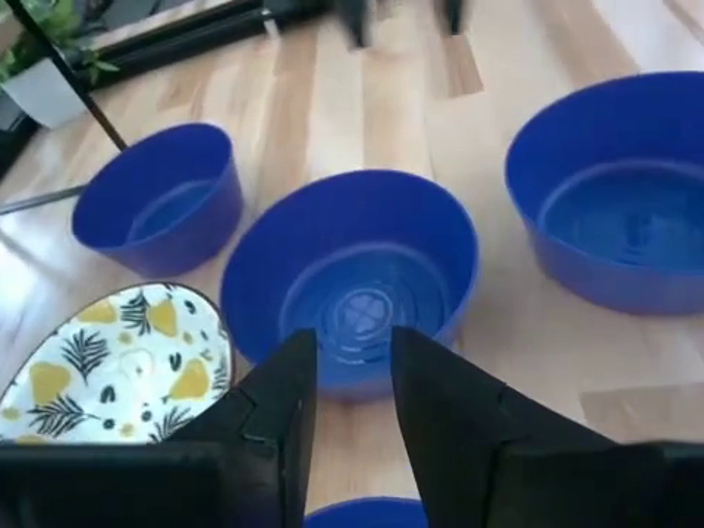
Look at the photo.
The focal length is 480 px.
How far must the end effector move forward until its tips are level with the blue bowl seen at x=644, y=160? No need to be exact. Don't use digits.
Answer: Six inches
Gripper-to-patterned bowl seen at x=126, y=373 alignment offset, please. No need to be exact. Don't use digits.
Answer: Left: four inches, down: three inches
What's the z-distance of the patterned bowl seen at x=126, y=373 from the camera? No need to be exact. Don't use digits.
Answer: Ten inches
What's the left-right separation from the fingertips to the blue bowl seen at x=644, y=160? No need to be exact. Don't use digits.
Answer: Right: seven inches
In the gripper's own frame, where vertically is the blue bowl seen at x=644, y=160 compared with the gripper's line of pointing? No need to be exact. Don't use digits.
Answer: Up: one inch
